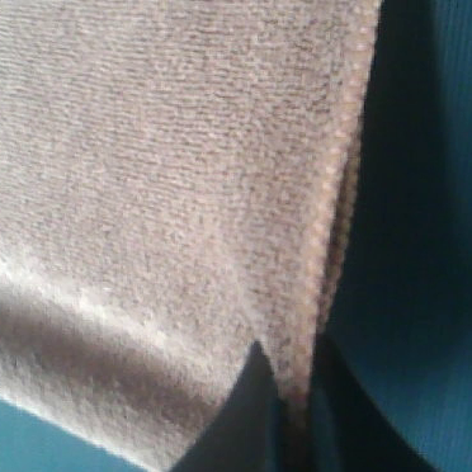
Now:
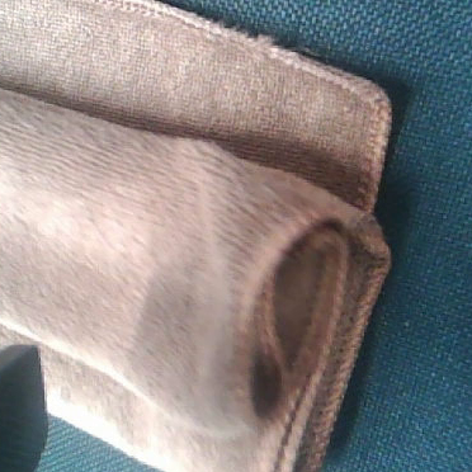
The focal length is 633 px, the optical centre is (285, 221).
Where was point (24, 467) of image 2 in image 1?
on the gripper
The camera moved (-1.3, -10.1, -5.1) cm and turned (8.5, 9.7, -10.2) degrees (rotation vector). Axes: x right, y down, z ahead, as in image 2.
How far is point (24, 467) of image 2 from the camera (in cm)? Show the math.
In image 1: it moves with the camera, so can't triangulate
Estimated depth: about 11.1 cm
